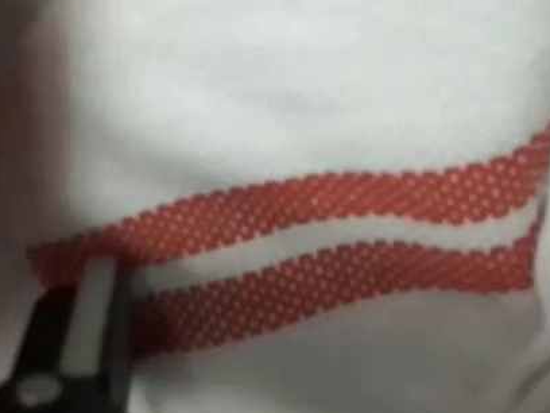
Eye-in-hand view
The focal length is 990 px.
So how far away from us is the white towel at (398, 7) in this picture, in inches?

It's roughly 5.3 inches from the lens.

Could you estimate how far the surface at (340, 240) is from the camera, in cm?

14.5 centimeters from the camera.

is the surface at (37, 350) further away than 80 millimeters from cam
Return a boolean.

true

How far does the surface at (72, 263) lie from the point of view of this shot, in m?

The surface at (72, 263) sits about 0.158 meters away.

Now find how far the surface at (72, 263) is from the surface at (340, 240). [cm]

About 4.4 centimeters, straight-line.

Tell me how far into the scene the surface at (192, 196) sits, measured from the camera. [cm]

It's about 14.8 centimeters away.

